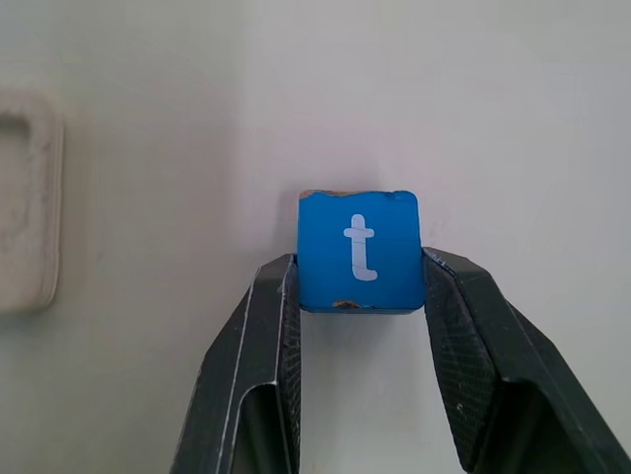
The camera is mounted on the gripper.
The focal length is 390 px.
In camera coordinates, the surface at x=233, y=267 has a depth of 4.1in.
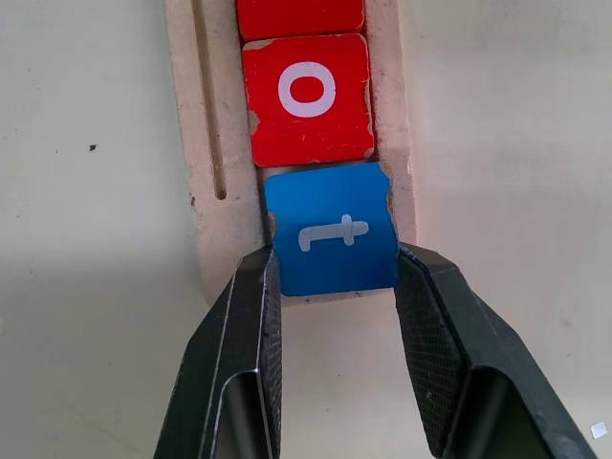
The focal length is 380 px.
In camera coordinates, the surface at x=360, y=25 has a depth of 3.6in.
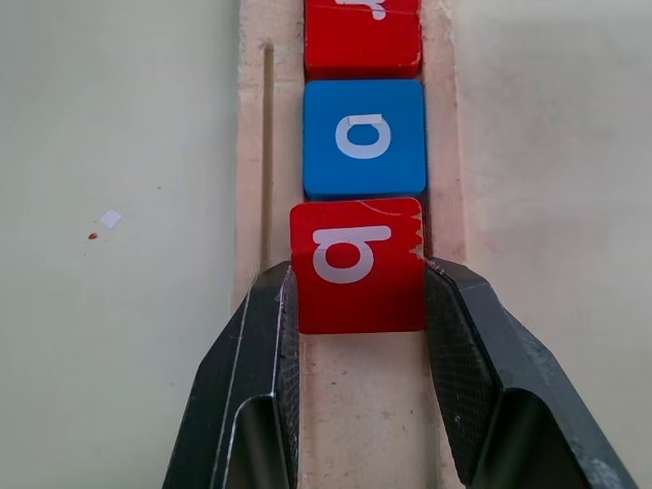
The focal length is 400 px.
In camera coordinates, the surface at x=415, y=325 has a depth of 3.7in.
